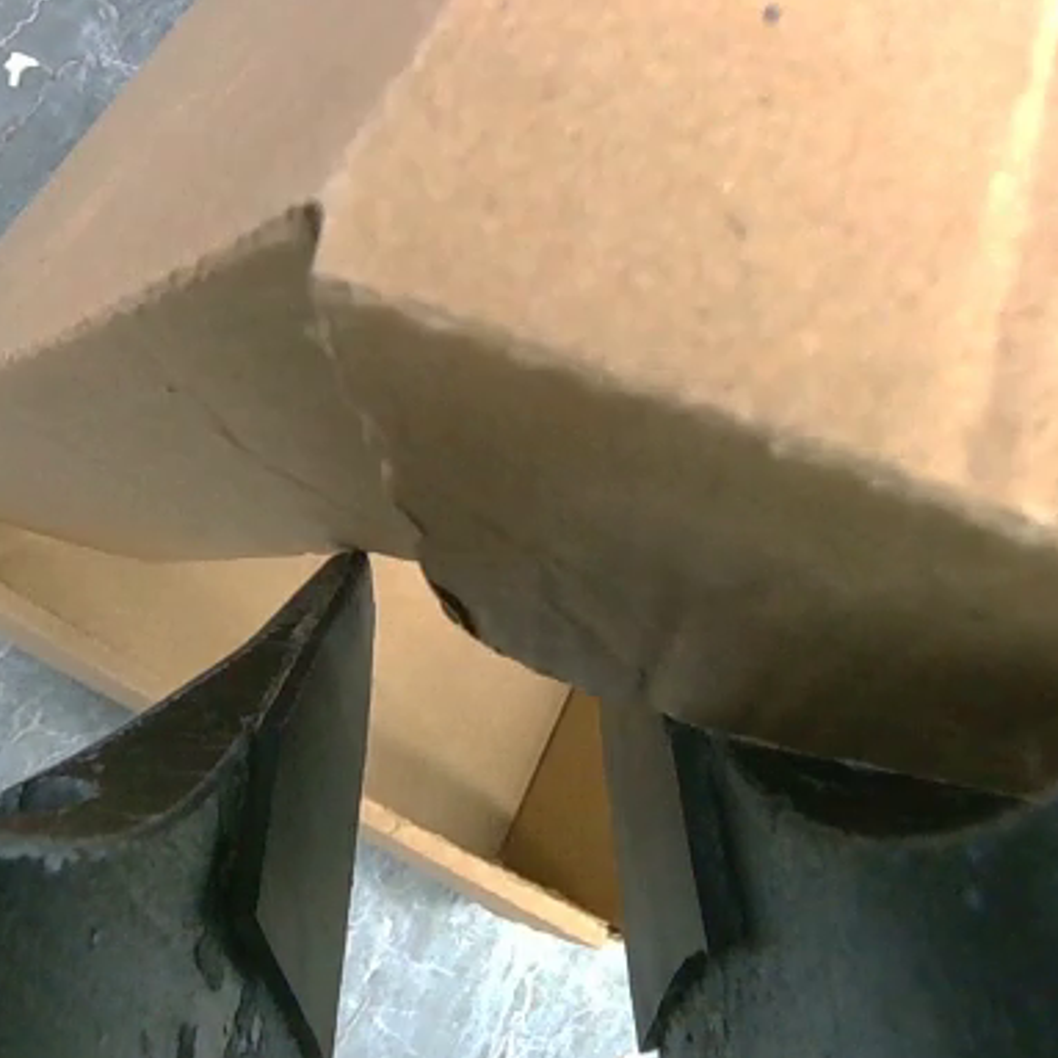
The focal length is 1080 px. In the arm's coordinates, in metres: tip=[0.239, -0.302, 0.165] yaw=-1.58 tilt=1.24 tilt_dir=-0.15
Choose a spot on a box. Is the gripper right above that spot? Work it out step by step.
Box: at (749, 222)
Spot straight below the gripper: (469, 573)
Error right in the picture ≈ -0.022 m (as if seen from straight overhead; perspective puts the point's pixel right of the landing spot)
Error up in the picture ≈ 0.000 m
Picture right, in the arm's axes = (cos(yaw), sin(yaw)) = (cos(-1.58), sin(-1.58)) = (-0.009, -1.000)
Picture up, in the arm's axes = (-sin(yaw), cos(yaw)) = (1.000, -0.009)
Move = error right × picture right + error up × picture up = -0.022 × (-0.009, -1.000) + 0.000 × (1.000, -0.009) = (0.000, 0.022) m
Goal = tip + move = (0.239, -0.302) + (0.000, 0.022) = (0.239, -0.280) m
Distance to move = √(0.000² + 0.022²) = 0.022 m
Lined up (within 0.02 m)? 0.022 ≥ 0.02, so no
